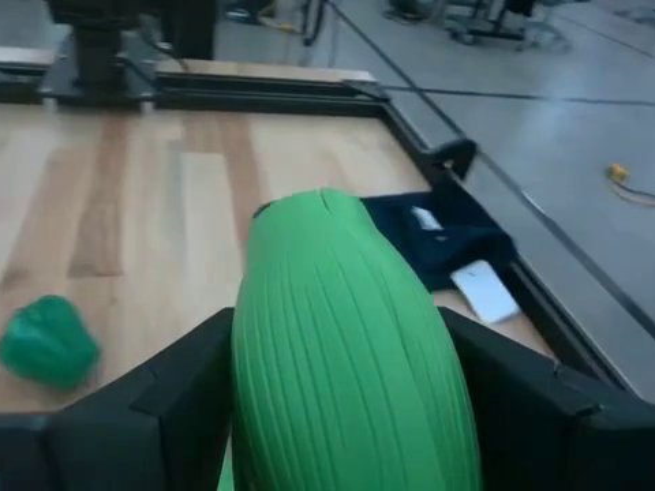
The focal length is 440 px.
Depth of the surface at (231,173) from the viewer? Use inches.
18.1 inches
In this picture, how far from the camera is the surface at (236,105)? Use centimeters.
57.1 centimeters
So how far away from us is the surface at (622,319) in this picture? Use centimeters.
179.8 centimeters
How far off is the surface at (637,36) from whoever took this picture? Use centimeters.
539.7 centimeters
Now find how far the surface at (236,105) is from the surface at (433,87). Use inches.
122.8 inches
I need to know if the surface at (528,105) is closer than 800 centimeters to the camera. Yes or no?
yes
